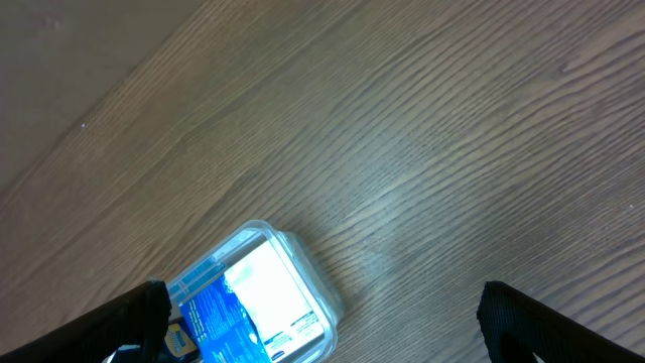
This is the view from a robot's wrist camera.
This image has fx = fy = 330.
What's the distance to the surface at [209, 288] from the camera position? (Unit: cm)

37.2

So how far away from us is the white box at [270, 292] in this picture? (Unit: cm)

33.8

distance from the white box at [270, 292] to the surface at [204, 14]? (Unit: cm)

39.5

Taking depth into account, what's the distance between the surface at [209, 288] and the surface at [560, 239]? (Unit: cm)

36.7

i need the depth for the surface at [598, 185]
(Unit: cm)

30.2

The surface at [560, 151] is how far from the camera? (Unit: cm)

31.5

